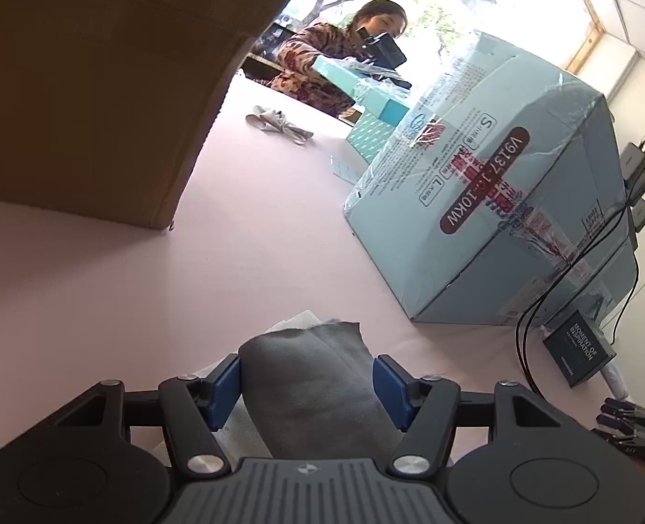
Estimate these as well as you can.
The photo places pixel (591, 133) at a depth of 22.5 cm.
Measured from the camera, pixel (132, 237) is 21.0 cm away.
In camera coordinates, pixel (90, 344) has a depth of 14.1 cm.
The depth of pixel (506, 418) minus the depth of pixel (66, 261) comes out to -9.1 cm.
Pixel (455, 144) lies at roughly 30.5 cm from the camera.
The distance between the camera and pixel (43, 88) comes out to 12.4 cm.
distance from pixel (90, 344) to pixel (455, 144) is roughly 32.6 cm
